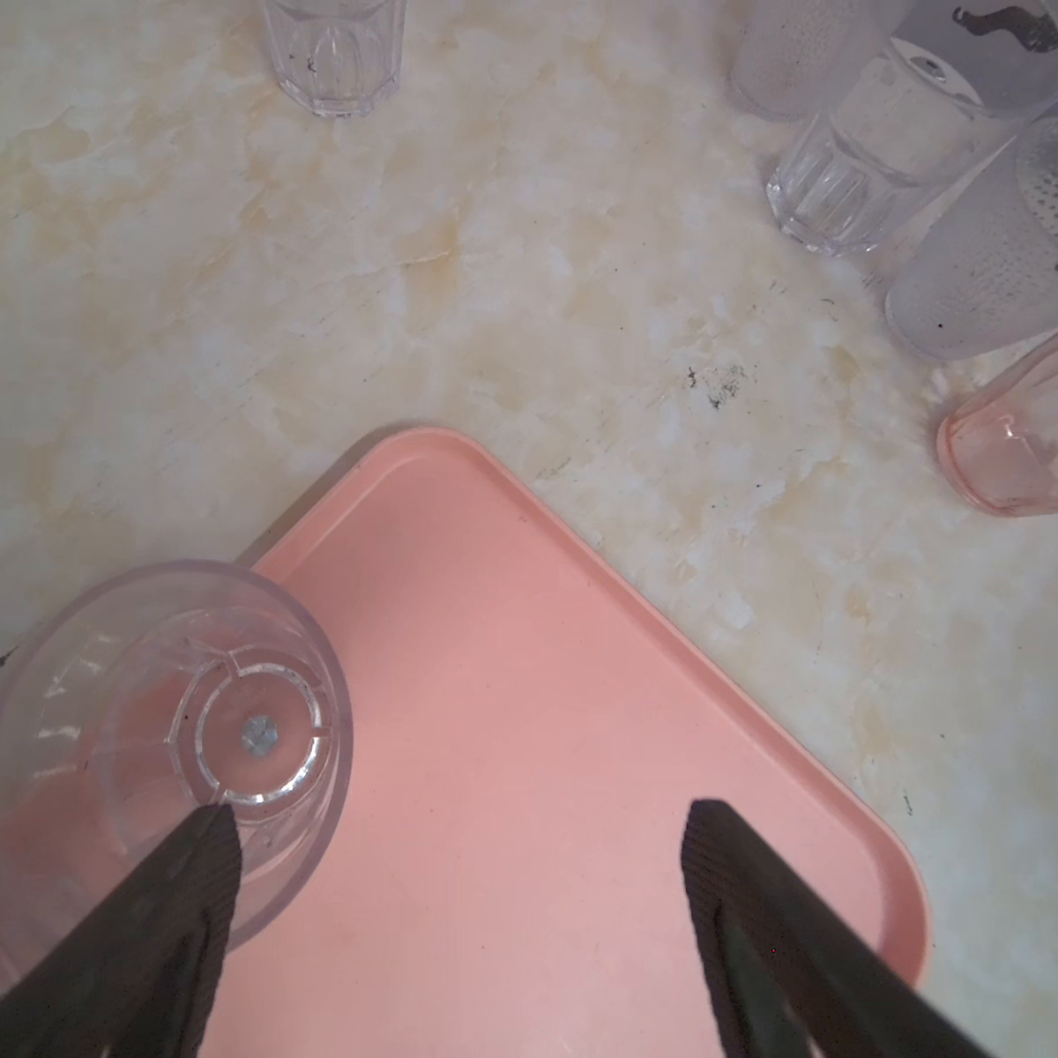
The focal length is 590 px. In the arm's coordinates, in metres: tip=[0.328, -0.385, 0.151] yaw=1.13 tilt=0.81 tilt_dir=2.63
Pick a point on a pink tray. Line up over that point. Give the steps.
Pink tray: pixel (484, 927)
Where the gripper would land: (426, 778)
Gap right in the picture: about 0.020 m
Gap up in the picture: about -0.046 m
Picture right, in the arm's axes = (cos(yaw), sin(yaw)) = (cos(1.13), sin(1.13)) = (0.427, 0.904)
Picture up, in the arm's axes = (-sin(yaw), cos(yaw)) = (-0.904, 0.427)
Move = gap right * picture right + gap up * picture up = 0.020 * (0.427, 0.904) + (-0.046) * (-0.904, 0.427) = (0.050, -0.002) m
New position = tip + move = (0.328, -0.385) + (0.050, -0.002) = (0.378, -0.387) m
Distance to move = sqrt(0.050^2 + (-0.002)^2) = 0.050 m
Lined up to begin with (within 0.02 m)? 0.050 >= 0.02, so no
